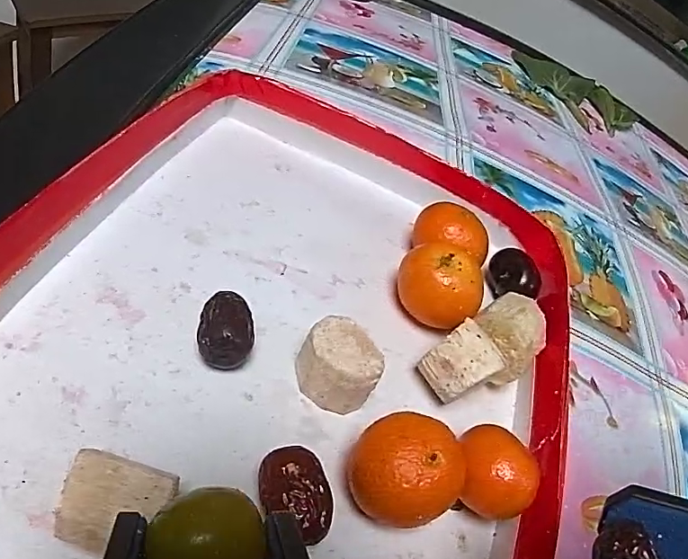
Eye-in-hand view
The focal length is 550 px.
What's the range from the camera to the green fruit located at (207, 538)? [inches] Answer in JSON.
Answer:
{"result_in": 3.9}
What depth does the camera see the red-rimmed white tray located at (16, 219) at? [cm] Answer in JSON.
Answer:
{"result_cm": 16.2}
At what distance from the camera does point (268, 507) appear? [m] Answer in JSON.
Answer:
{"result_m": 0.145}
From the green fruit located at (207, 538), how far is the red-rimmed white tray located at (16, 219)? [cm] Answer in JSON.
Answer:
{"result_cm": 12.7}
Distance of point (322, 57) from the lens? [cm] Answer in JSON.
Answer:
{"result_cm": 42.5}
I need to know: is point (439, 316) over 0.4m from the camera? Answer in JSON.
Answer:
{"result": false}
